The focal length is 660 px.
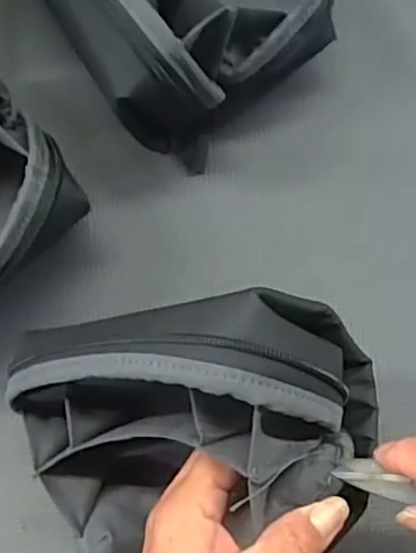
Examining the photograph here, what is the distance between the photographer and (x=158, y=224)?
419 mm

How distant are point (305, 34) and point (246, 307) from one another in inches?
7.49

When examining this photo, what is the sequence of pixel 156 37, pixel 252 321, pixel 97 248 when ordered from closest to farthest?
pixel 252 321 < pixel 156 37 < pixel 97 248

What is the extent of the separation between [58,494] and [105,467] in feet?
0.087

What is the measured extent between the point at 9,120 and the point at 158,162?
9.2cm

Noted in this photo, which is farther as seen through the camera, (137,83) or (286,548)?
(137,83)

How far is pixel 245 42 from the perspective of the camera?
362mm

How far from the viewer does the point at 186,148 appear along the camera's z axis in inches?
16.23

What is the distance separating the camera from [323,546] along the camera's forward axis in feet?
0.812

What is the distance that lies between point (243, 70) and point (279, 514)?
23.0 cm

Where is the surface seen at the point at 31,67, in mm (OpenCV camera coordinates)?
(-116, -136, 444)

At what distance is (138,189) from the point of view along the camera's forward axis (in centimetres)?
42.0

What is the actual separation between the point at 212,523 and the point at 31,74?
321mm

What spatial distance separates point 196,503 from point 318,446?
0.057 metres

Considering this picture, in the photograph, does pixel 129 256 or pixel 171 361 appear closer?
pixel 171 361

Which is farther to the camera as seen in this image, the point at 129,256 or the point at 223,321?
the point at 129,256

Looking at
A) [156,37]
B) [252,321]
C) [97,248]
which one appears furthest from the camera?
[97,248]

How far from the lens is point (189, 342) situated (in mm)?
242

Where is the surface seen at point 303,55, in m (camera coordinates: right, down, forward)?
(0.054, -0.124, 0.377)

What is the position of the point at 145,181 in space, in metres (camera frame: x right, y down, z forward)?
(-0.039, -0.059, 0.420)

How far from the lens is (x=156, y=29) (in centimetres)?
32.0

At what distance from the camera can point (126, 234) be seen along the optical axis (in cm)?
41.8

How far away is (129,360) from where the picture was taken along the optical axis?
252 mm
